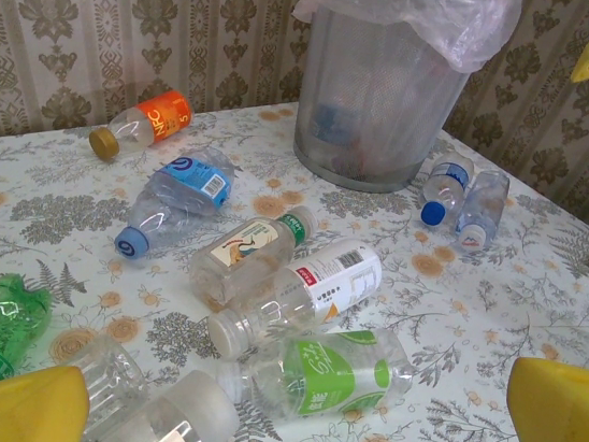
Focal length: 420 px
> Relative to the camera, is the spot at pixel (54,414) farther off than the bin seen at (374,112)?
No
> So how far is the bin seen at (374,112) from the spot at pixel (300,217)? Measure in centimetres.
18.2cm
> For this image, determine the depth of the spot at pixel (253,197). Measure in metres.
0.577m
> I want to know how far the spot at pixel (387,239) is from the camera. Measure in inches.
22.1in
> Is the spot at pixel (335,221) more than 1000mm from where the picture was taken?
No
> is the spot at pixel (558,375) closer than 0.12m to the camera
Yes
